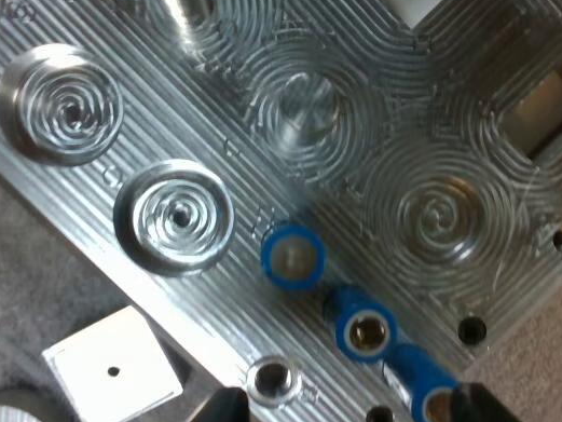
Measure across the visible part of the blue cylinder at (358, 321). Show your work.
Actual size ≈ 1.7 cm
Edge pixels: (338, 348), (375, 301)
Apparent size = sqrt((375 - 338)^2 + (348 - 301)^2) = 60 px
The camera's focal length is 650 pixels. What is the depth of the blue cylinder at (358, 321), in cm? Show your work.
Distance = focal length * actual size / apparent size = 650 * 1.7 / 60 = 18.4 cm
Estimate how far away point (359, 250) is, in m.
0.229
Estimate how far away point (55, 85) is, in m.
0.220
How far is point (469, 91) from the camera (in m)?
0.229
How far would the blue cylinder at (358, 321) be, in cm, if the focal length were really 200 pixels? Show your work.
Distance = focal length * actual size / apparent size = 200 * 1.7 / 60 = 5.7 cm
